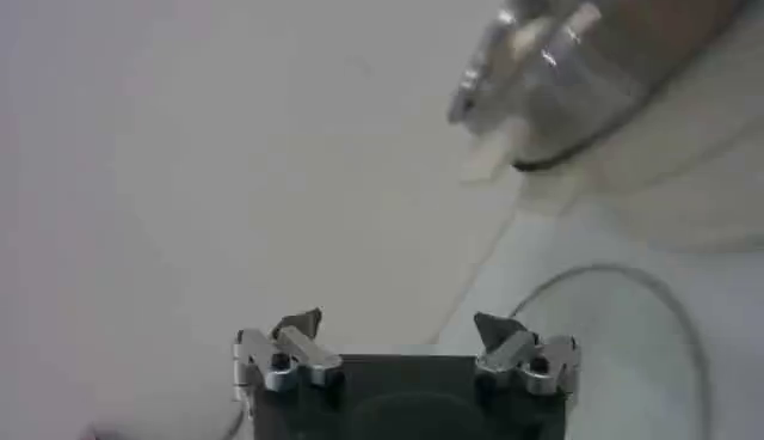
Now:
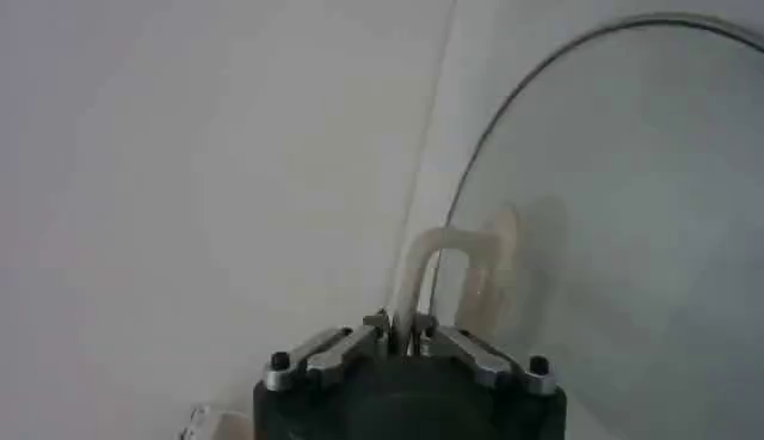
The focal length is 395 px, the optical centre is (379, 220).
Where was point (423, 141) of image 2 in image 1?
[488, 248]
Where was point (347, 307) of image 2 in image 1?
[397, 353]
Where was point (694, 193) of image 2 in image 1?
[651, 352]
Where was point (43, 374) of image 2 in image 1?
[163, 340]
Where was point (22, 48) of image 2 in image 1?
[246, 121]
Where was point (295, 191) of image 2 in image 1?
[387, 259]
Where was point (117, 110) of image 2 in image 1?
[288, 173]
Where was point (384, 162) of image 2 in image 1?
[456, 255]
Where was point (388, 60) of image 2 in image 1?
[479, 187]
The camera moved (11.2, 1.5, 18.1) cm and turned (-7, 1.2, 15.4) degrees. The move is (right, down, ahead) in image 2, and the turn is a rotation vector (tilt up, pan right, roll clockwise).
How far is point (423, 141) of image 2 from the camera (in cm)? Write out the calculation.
In image 1: (488, 248)
Lens distortion: small
With the camera's turn undone = (488, 248) rotated by (7, -1.2, -15.4) degrees = (477, 171)
Disparity in x = 477 - 423 = 54 px
Pixels from centre = 477 - 379 = 98 px
Depth = (focal length * move right - pixels from centre * move ahead) / disparity = (395 * 11.2 - 98 * 18.1) / 54 = (4424 - 1773.8) / 54 = 2650.2 / 54 = 49.1 cm
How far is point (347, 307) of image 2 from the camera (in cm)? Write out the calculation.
In image 1: (397, 353)
Lens distortion: small
With the camera's turn undone = (397, 353) rotated by (7, -1.2, -15.4) degrees = (416, 293)
Disparity in x = 416 - 347 = 69 px
Pixels from centre = 416 - 379 = 37 px
Depth = (focal length * move right - pixels from centre * move ahead) / disparity = (395 * 11.2 - 37 * 18.1) / 69 = (4424 - 669.7) / 69 = 3754.3 / 69 = 54.4 cm
